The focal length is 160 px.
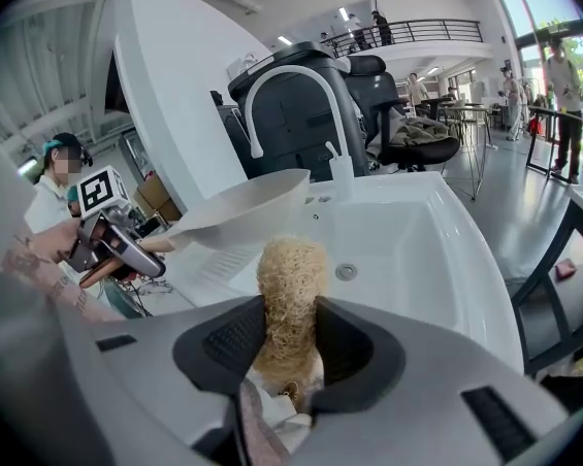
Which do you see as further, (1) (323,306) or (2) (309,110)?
(2) (309,110)

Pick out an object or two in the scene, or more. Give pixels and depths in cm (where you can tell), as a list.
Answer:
- white curved faucet (297,69)
- tan loofah scrubber (289,296): 9.8 cm

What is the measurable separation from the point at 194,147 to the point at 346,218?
0.564m

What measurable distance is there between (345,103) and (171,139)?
70.4 centimetres

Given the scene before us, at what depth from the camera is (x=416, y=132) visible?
721 mm

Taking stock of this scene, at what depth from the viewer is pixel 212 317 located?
0.239ft

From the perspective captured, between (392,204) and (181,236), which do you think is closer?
(181,236)

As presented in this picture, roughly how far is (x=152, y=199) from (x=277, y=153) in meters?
1.215

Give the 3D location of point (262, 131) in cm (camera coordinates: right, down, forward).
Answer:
(-14.3, -49.7, 66.7)

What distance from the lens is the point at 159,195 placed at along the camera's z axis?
44.32 inches

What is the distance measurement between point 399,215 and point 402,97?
66.6 cm

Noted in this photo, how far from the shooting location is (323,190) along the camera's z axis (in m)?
0.486

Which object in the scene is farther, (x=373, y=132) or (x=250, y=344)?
(x=373, y=132)

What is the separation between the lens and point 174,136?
0.392 m

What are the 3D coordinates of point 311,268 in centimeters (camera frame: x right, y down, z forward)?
(1.3, 2.4, 10.3)

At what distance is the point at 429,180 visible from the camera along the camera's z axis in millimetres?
305

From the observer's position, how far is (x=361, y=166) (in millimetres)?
668

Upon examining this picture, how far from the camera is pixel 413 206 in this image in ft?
0.943
